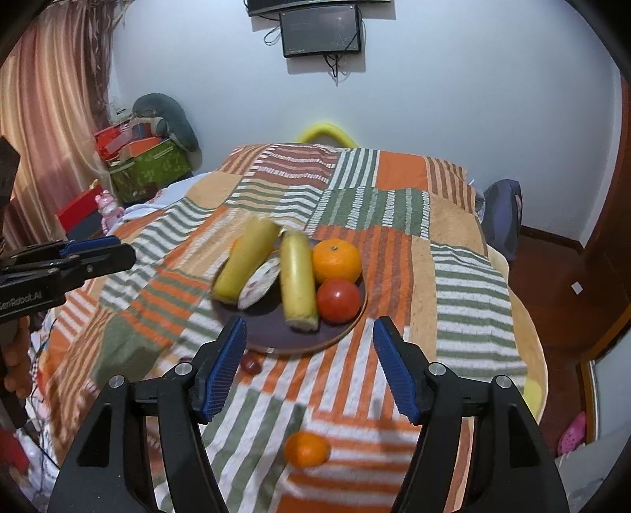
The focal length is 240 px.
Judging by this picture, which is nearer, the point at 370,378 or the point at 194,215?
the point at 370,378

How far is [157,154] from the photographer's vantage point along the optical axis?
123.9cm

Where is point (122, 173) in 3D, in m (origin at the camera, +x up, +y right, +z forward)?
(0.580, -1.220, 1.174)

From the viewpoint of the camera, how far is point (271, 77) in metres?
1.060

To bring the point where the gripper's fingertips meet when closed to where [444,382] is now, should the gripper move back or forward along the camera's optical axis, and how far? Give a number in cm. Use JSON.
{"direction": "back", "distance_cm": 6.4}

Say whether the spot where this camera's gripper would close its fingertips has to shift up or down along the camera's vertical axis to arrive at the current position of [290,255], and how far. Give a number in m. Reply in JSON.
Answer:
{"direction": "up", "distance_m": 0.043}

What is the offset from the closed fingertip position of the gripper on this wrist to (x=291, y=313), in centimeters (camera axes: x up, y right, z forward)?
(-1.6, -1.9, 11.7)

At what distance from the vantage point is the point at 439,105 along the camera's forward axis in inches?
36.63

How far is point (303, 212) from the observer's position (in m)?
0.448

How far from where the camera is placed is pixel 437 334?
24.4cm

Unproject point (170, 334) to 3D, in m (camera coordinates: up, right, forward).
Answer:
(-0.093, -0.175, 0.266)

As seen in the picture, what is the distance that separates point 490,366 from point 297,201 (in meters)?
0.421

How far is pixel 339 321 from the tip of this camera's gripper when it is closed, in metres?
0.134

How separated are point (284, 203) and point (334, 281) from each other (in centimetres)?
26.2

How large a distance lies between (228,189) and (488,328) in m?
0.554

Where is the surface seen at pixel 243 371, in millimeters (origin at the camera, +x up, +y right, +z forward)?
(-113, -66, 226)

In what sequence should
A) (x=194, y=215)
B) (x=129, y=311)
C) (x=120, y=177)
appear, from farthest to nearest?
(x=120, y=177) > (x=194, y=215) > (x=129, y=311)

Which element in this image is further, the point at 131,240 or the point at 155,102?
the point at 155,102

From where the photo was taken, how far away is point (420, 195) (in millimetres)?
423

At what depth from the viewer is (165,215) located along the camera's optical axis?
427mm

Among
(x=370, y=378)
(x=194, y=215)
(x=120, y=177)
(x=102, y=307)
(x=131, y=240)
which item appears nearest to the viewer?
(x=370, y=378)

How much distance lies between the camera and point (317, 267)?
284mm

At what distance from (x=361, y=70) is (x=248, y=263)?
1.221m

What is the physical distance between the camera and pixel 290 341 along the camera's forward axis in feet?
0.811

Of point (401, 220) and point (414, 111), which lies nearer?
point (401, 220)

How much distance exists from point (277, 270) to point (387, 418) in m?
0.200

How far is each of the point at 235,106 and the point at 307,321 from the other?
57.77 inches
